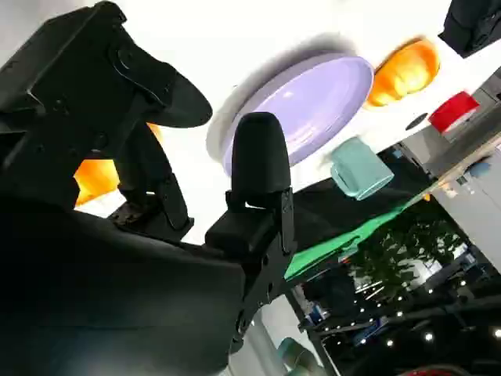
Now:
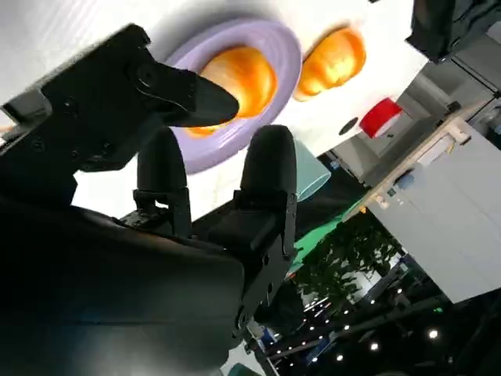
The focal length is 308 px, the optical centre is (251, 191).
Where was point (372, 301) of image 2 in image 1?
[430, 291]
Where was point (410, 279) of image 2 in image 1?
[477, 271]
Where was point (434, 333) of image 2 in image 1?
[500, 332]
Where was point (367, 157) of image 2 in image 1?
[436, 144]
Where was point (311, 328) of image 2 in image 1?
[362, 310]
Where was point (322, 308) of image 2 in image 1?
[374, 291]
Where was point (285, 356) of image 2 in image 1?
[332, 334]
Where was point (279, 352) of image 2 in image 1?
[326, 329]
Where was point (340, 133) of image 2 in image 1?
[406, 128]
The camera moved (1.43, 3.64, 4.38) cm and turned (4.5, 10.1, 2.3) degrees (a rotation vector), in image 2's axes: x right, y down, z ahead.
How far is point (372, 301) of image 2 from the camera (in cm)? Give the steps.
In image 1: (430, 291)
Lens distortion: small
With the camera's turn undone = (430, 291) rotated by (-4.5, -10.1, -2.3) degrees = (371, 303)
Shift in y = 303 - 301 = 2 px, too small to triangulate
Depth ≈ 422.2 cm
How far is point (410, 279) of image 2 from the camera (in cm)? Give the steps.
In image 1: (477, 271)
Lens distortion: small
With the camera's turn undone = (477, 271) rotated by (-4.5, -10.1, -2.3) degrees = (409, 280)
Shift in x = 409 - 410 = -1 px, too small to triangulate
Depth ≈ 405.1 cm
